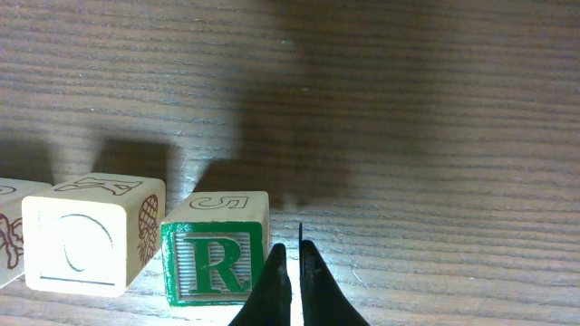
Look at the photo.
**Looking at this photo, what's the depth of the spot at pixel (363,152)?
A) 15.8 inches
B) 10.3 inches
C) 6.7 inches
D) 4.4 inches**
D) 4.4 inches

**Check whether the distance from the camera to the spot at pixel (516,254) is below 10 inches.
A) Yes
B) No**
A) Yes

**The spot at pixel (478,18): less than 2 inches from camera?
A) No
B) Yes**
A) No

